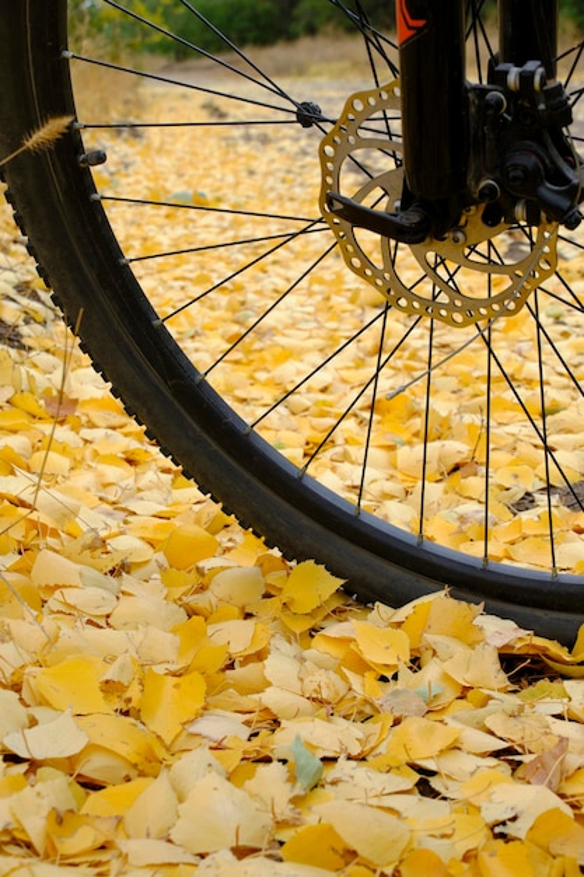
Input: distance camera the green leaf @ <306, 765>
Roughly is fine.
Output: 928 mm
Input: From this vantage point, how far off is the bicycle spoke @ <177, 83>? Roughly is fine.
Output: 1053 mm
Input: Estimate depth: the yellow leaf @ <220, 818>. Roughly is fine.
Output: 879 mm
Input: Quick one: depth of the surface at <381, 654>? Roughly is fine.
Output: 1044 mm
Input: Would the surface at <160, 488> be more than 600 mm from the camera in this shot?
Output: Yep
